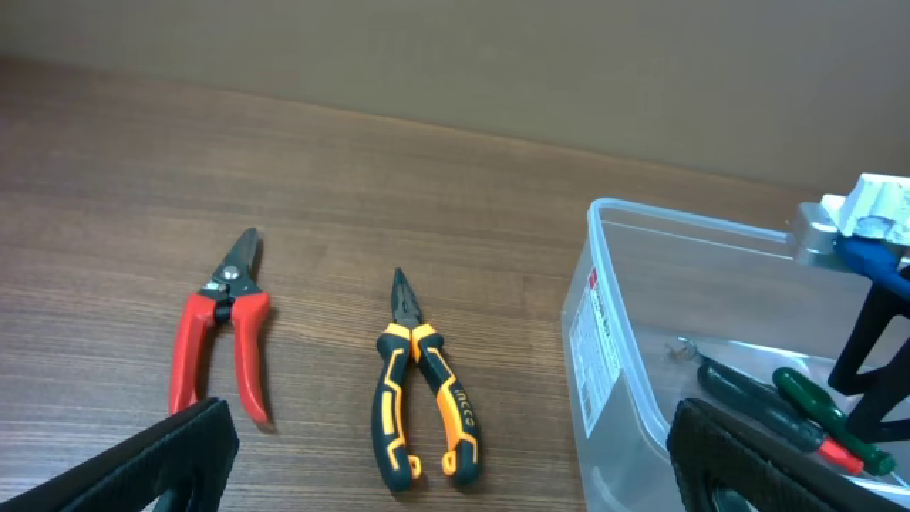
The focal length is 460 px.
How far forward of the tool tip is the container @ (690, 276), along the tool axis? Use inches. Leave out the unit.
8.6

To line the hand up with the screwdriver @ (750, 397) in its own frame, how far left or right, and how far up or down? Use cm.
19.4 to the right, 14.3 down

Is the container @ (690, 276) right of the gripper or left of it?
right

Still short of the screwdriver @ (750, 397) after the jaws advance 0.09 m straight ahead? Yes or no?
yes

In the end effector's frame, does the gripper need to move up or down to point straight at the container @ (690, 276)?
down

